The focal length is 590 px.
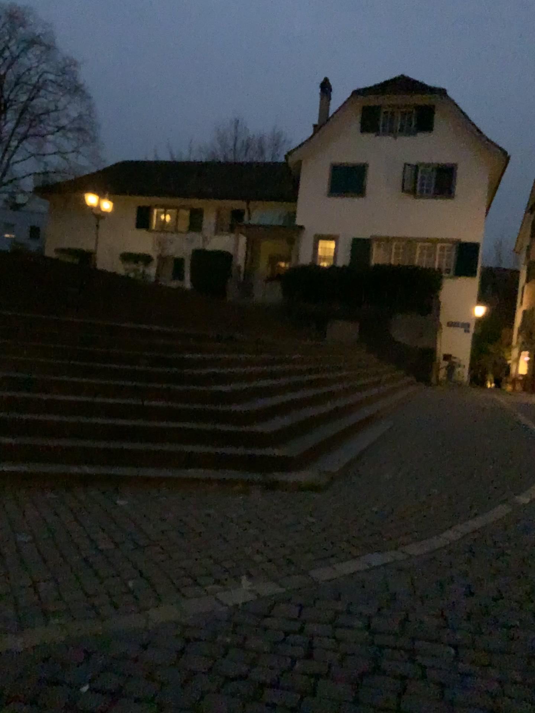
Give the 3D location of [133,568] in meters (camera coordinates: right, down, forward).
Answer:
(-0.73, 1.20, 3.25)

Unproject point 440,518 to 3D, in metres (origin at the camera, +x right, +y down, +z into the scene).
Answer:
(1.35, 1.31, 4.61)

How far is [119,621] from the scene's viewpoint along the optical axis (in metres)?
2.70

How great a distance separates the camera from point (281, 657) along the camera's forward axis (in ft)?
8.19

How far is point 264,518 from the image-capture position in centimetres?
422

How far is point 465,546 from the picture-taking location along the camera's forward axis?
409 centimetres

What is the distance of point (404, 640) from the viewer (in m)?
2.69

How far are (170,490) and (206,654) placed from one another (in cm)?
221

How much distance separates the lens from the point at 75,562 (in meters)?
3.25

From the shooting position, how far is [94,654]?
2418 millimetres

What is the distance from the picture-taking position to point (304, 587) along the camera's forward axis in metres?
3.19

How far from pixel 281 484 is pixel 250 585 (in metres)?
1.83

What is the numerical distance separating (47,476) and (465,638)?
10.5 feet

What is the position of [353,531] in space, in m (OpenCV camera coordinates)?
(0.61, 1.27, 4.13)

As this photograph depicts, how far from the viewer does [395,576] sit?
3432 mm
